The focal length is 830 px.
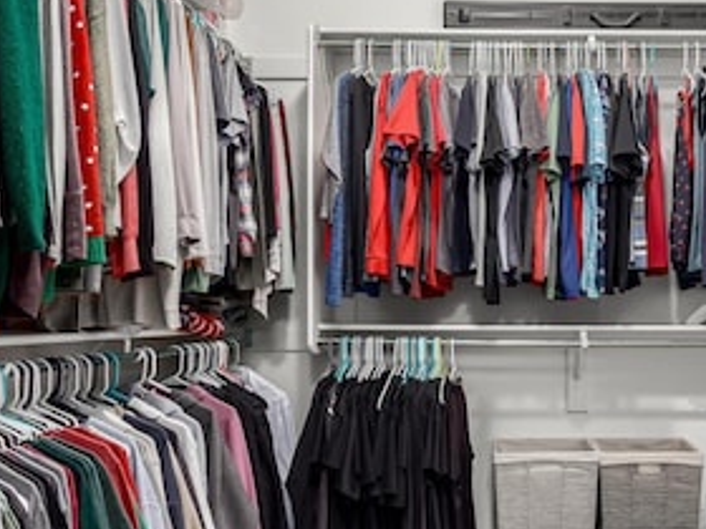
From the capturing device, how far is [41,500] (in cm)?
156

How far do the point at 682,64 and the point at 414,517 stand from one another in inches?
76.0

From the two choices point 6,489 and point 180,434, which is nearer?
point 6,489

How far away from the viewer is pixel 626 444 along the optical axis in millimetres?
2955

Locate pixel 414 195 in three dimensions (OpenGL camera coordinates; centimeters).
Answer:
(22, 24, -283)

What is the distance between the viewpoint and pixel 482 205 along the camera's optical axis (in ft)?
9.26

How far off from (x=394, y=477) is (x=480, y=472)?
568 mm

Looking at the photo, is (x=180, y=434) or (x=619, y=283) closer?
(x=180, y=434)

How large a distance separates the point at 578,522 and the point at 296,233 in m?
1.46

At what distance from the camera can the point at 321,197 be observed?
308cm

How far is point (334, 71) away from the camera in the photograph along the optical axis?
10.8 ft

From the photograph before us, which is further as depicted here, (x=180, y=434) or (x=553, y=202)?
(x=553, y=202)

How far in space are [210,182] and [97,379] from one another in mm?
577

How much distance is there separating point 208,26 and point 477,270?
1.14 metres

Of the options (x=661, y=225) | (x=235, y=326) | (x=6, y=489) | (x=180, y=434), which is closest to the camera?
(x=6, y=489)

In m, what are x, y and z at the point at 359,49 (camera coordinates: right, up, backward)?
(0.04, 0.80, -3.12)

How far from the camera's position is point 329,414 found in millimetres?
2808

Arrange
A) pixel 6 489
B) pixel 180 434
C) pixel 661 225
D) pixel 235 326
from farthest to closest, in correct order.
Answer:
1. pixel 235 326
2. pixel 661 225
3. pixel 180 434
4. pixel 6 489

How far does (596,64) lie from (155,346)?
6.07 ft

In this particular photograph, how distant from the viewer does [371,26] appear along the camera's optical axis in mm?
3250

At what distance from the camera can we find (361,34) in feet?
10.0

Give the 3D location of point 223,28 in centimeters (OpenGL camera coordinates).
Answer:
(-48, 90, -332)

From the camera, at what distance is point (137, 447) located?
1.95 metres
